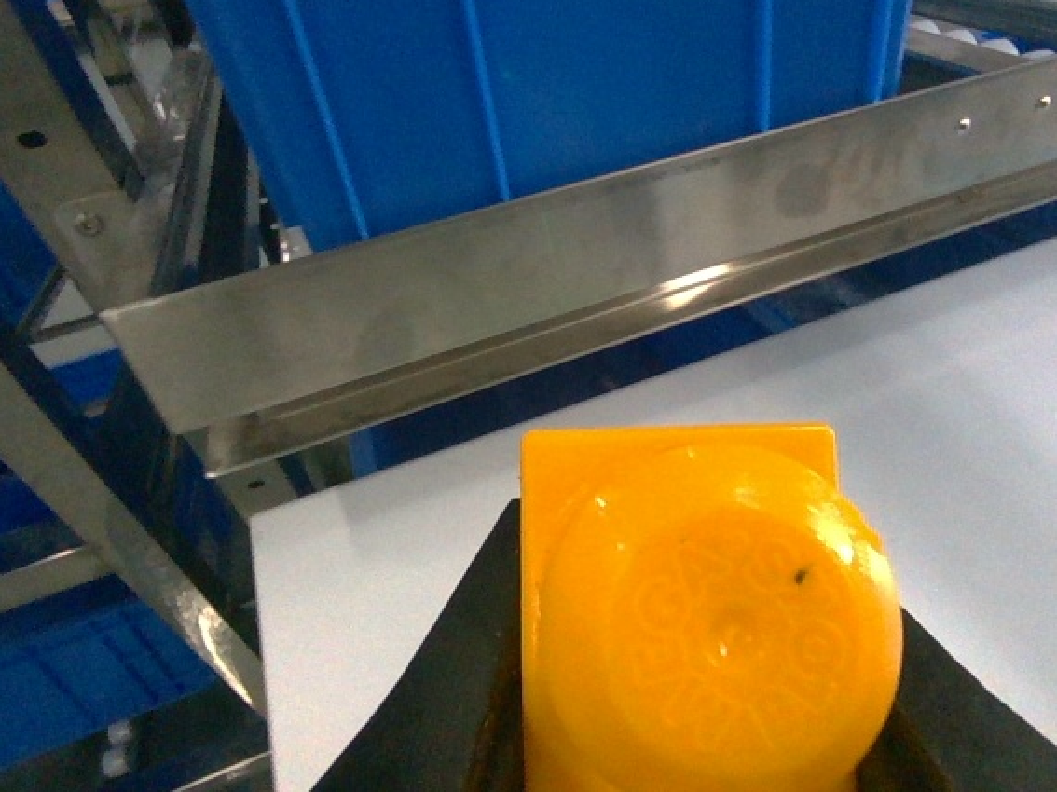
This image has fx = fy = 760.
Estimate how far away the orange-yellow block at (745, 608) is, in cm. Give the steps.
Real size: about 3.3 cm
Edge pixels: (522, 608), (899, 608)
Apparent size = 899 - 522 = 377 px
Distance from the camera = focal length * real size / apparent size = 760 * 3.3 / 377 = 6.7 cm
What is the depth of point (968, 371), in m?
0.487
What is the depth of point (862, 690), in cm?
6.0
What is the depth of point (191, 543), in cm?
57.6
